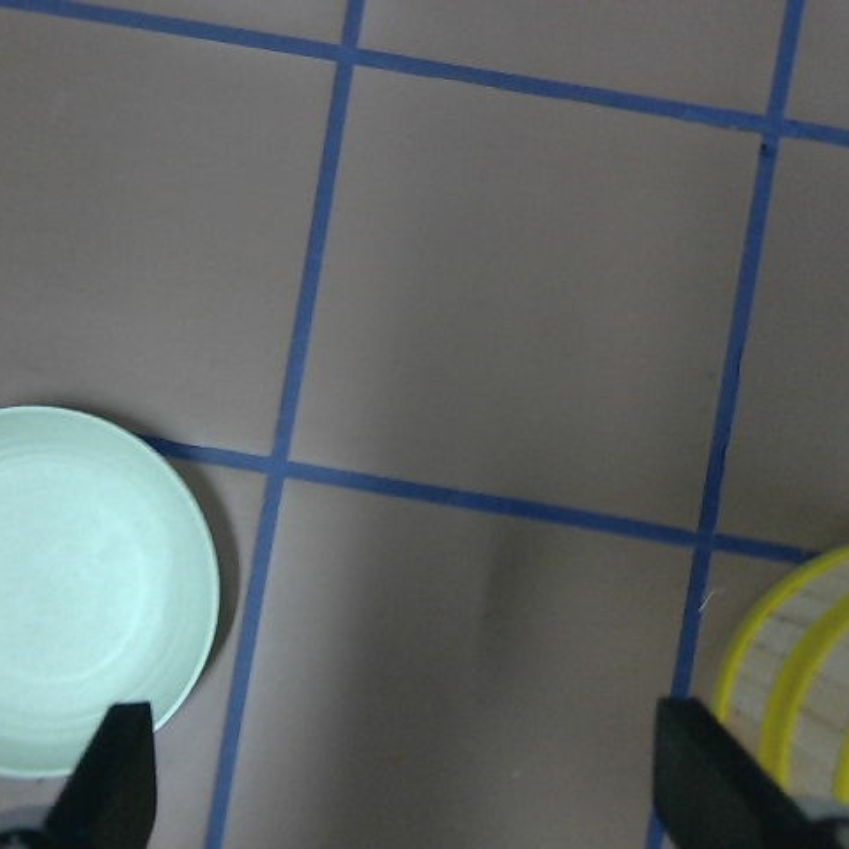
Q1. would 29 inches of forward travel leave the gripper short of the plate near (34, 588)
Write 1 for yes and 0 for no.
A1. 0

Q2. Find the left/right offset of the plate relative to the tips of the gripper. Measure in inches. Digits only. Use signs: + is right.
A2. -7.3

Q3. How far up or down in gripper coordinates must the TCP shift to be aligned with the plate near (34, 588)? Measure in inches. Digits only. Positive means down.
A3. 2.6

